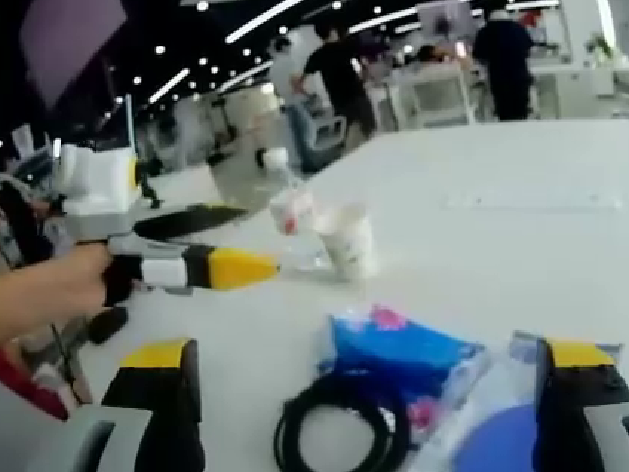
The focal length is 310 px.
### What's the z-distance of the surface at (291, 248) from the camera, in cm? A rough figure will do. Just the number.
54

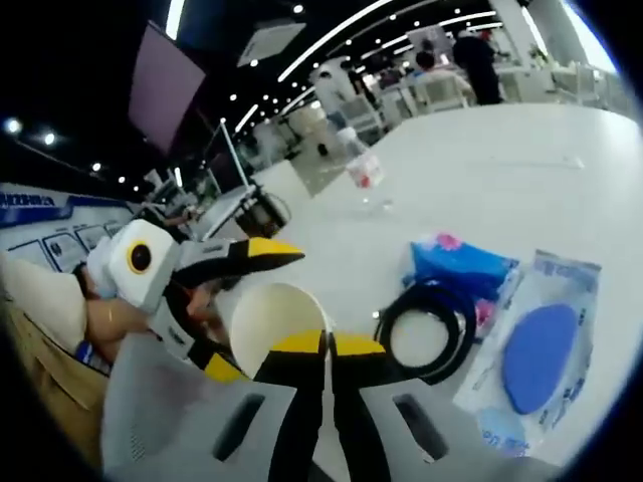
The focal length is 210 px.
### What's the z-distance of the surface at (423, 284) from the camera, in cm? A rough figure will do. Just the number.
21

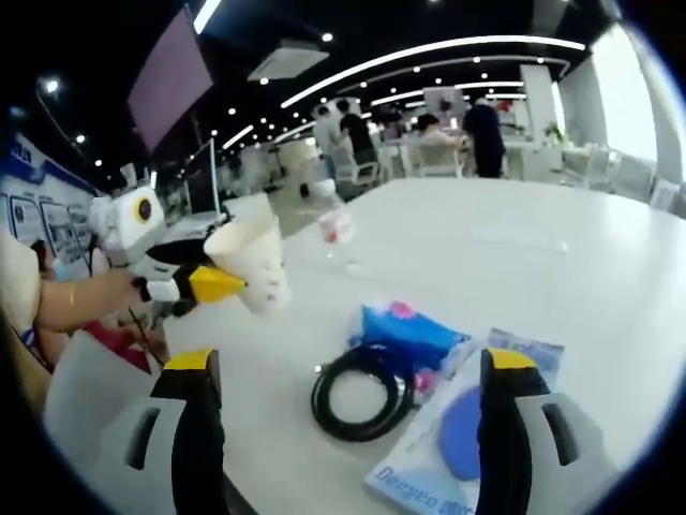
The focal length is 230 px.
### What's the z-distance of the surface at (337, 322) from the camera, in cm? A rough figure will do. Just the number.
33

